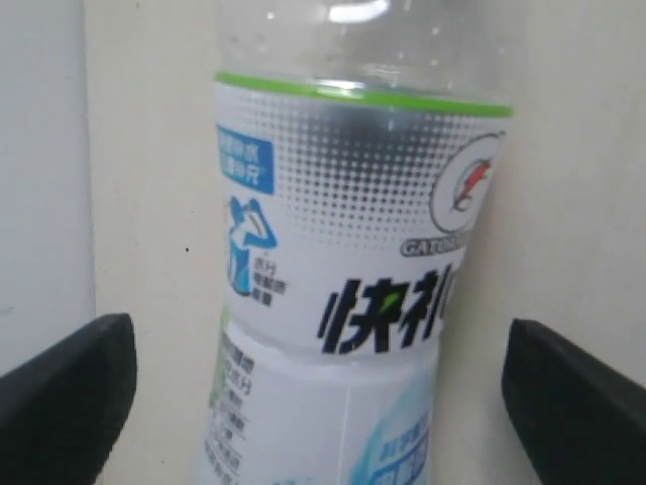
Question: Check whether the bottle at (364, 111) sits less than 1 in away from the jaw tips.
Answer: No.

